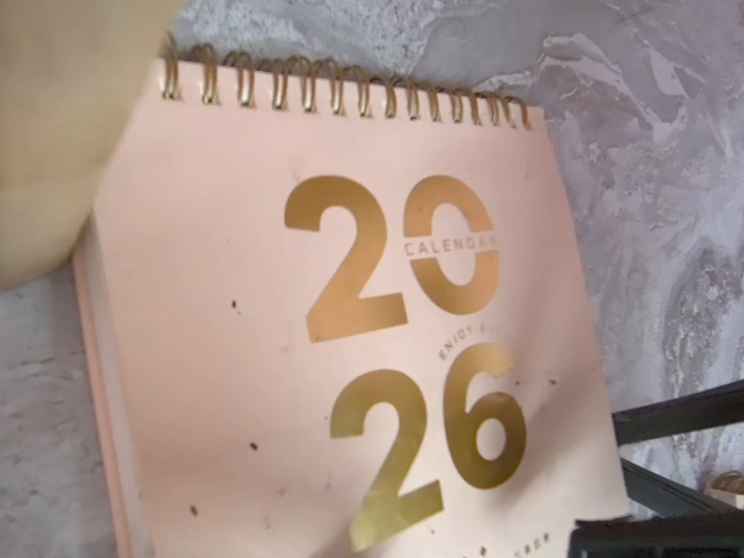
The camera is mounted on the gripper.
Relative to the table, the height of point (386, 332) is 0.7 inches.
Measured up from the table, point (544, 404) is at 0.7 inches.
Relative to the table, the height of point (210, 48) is 0.0 inches.
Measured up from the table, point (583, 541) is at 1.6 inches.
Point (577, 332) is 0.7 inches above the table.
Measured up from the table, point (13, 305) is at 0.0 inches.
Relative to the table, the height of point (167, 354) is 0.6 inches.
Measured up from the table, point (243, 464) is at 0.7 inches.
